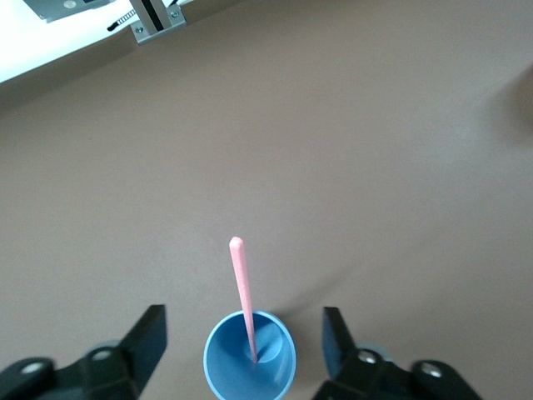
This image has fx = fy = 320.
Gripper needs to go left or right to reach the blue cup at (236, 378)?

left

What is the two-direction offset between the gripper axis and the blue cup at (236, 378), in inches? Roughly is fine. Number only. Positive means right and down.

-1, 5

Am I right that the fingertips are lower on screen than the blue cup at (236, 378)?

no

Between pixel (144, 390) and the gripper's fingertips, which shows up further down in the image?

pixel (144, 390)

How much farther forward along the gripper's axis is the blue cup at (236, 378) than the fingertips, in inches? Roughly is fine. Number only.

5

